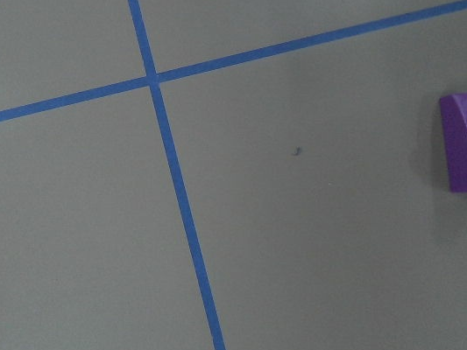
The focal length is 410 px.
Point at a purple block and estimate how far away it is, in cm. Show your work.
Position in the image: (454, 105)
Edges: (454, 94), (454, 192)
Apparent size = 192 - 94 = 98 px
True size ≈ 9.4 cm
Distance from the camera = focal length · true size / apparent size = 410 · 9.4 / 98 = 39.3 cm
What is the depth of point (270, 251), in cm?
39.6
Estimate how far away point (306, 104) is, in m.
0.405
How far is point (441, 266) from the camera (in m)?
0.398
